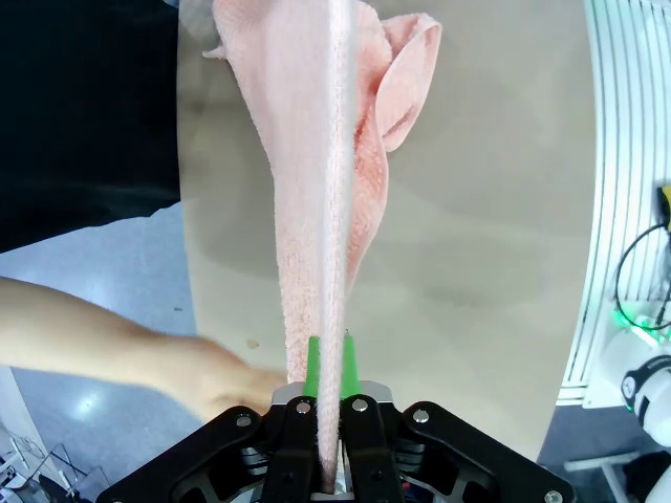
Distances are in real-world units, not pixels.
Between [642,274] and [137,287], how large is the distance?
6.395 ft

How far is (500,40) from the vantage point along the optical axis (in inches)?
15.96

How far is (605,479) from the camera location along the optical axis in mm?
1474

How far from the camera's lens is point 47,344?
30.0 centimetres

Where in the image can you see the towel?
(325,209)

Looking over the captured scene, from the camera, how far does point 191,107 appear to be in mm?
514

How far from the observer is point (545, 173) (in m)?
0.438

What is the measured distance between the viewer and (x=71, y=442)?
2.306 metres

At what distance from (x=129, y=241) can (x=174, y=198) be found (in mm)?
1301

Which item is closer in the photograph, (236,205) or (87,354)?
(87,354)

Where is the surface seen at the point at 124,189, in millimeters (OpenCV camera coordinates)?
(-292, -95, 467)

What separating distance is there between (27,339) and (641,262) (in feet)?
3.068

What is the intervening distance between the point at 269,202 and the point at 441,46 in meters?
0.317

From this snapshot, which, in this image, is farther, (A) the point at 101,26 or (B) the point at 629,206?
(B) the point at 629,206

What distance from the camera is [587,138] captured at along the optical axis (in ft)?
1.352

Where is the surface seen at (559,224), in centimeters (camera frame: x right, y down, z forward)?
(30.3, -4.5, 45.1)

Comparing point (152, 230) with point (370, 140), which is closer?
point (370, 140)

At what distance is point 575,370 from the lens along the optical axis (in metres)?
0.637
